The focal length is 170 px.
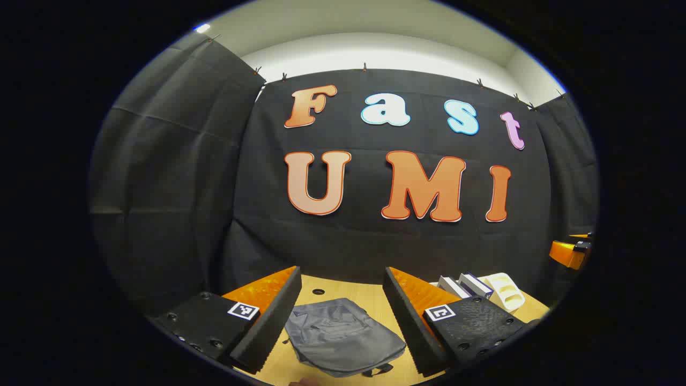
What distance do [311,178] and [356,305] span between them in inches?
25.20

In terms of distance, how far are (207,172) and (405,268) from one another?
111.1 cm

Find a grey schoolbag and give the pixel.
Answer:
(343,335)

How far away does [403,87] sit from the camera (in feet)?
2.270

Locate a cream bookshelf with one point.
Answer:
(504, 289)

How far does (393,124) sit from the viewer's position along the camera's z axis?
704 mm

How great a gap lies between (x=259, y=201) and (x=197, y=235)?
0.412 metres

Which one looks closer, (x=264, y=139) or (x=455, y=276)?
(x=455, y=276)

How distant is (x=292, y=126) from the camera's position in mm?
808

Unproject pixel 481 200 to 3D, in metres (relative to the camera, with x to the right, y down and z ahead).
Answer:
(0.662, 0.020, 0.618)

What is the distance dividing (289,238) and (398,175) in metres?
0.615

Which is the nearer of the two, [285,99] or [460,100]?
[460,100]

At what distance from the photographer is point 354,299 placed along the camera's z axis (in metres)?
0.615

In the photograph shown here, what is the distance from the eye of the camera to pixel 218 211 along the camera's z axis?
73.9cm

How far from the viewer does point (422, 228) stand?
26.92 inches

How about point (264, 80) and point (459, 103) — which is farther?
point (264, 80)

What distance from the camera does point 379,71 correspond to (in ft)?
2.332

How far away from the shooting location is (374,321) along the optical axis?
405 millimetres

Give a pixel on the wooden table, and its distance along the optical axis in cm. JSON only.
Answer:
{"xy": [370, 297], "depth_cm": 62.2}

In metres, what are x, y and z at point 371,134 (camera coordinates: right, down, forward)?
(0.132, -0.321, 0.718)
